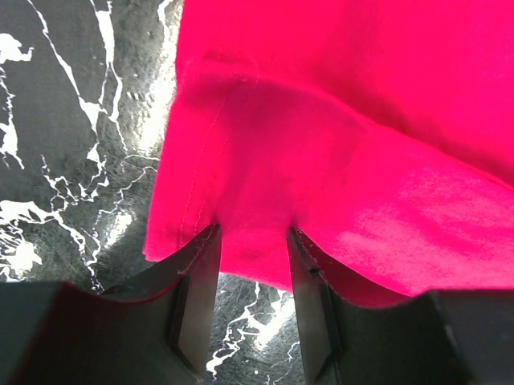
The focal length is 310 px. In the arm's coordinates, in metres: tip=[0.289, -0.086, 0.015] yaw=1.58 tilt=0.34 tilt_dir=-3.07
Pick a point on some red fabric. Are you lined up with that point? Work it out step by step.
Red fabric: at (347, 120)
Spot straight below the gripper: (254, 232)
Offset right in the image ≈ 0.036 m
Offset up in the image ≈ 0.057 m
Image right, in the arm's axes = (cos(yaw), sin(yaw)) = (cos(1.58), sin(1.58)) = (-0.009, 1.000)
Image up, in the arm's axes = (-sin(yaw), cos(yaw)) = (-1.000, -0.009)
Move = offset right · image right + offset up · image up = 0.036 · (-0.009, 1.000) + 0.057 · (-1.000, -0.009) = (-0.057, 0.035) m
New position = tip + move = (0.289, -0.086) + (-0.057, 0.035) = (0.232, -0.051) m
Length of the move = √((-0.057)² + 0.035²) = 0.067 m
Lined up (within 0.02 m)? 0.067 ≥ 0.02, so no
